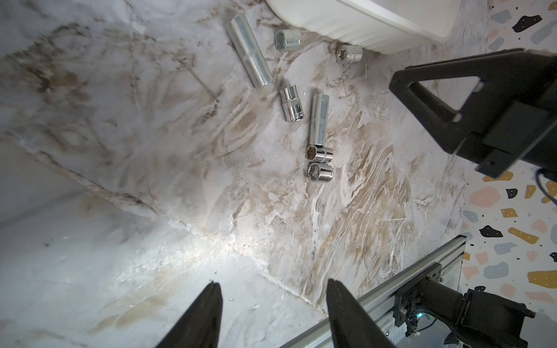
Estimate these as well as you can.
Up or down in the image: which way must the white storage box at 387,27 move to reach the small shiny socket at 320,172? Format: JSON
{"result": "down"}
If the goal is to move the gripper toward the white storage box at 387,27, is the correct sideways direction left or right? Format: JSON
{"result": "right"}
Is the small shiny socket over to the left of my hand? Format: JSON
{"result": false}
